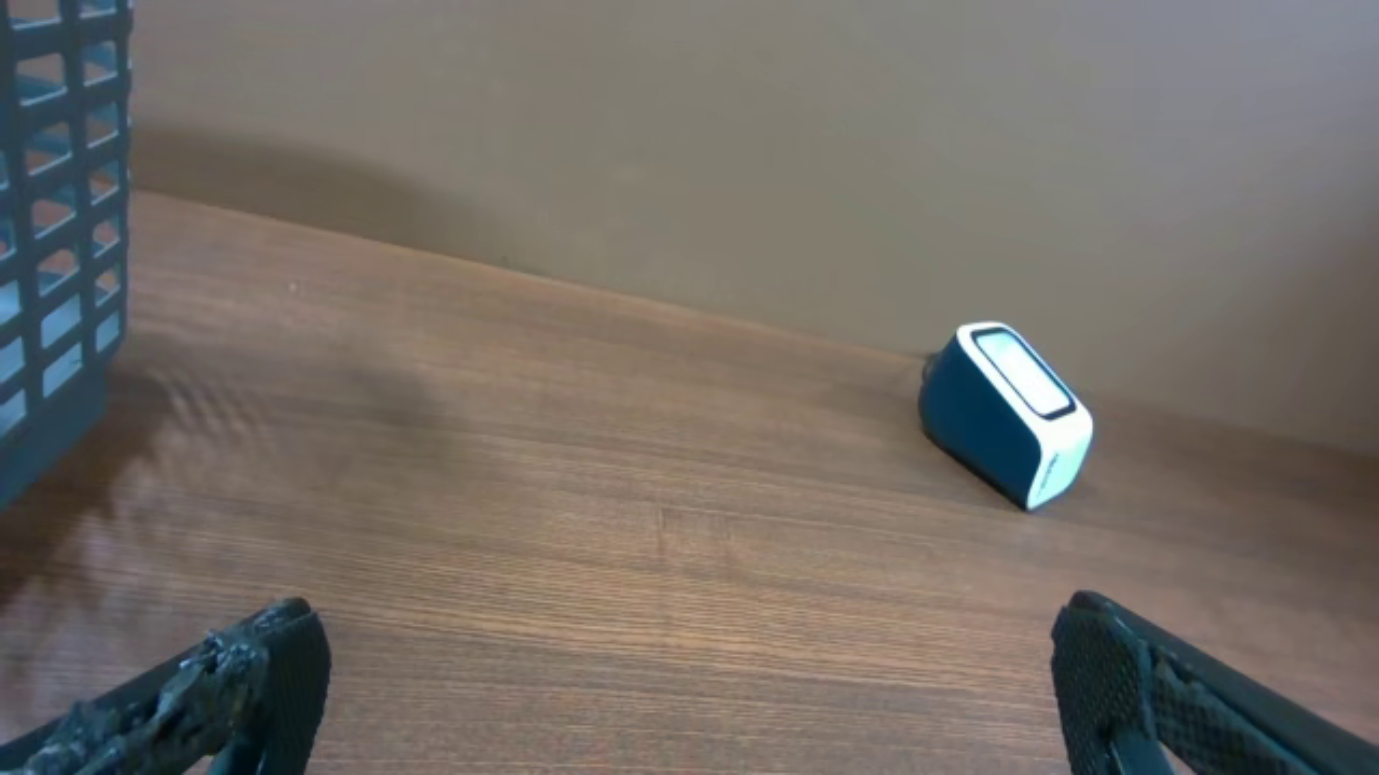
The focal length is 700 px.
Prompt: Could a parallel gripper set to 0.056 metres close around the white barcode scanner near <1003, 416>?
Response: Nope.

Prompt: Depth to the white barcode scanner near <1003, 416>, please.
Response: The range from the camera to the white barcode scanner near <1003, 416> is 48.4 centimetres.

